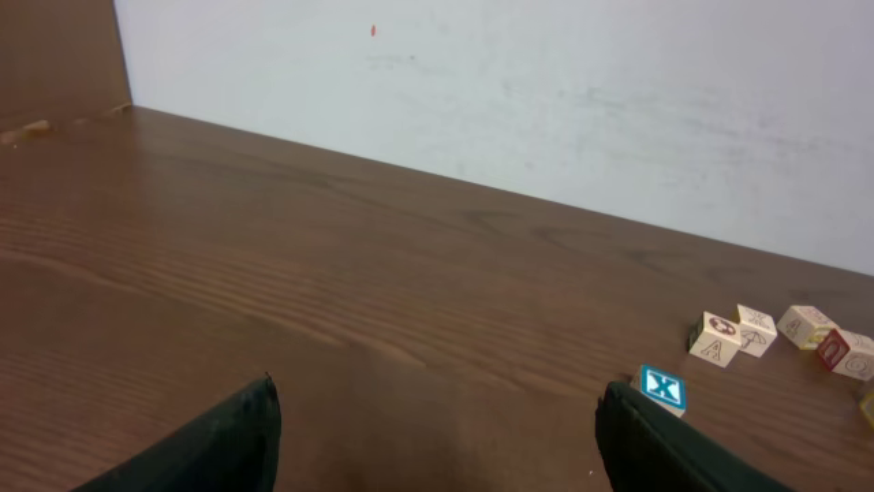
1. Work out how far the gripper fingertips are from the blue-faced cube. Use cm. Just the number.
26.1
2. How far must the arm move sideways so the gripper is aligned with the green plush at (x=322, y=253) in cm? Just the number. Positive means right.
Green plush not found.
